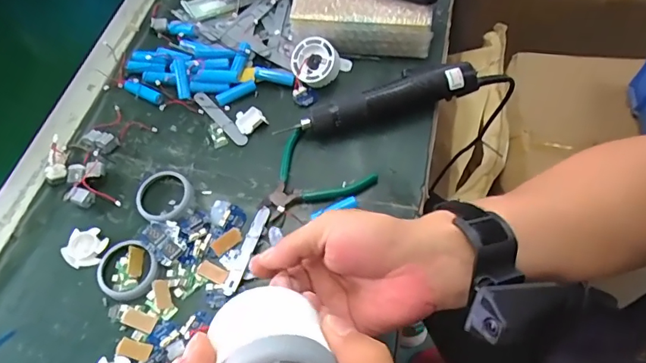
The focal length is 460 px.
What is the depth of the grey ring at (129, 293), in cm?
45.3
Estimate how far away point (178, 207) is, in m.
0.48
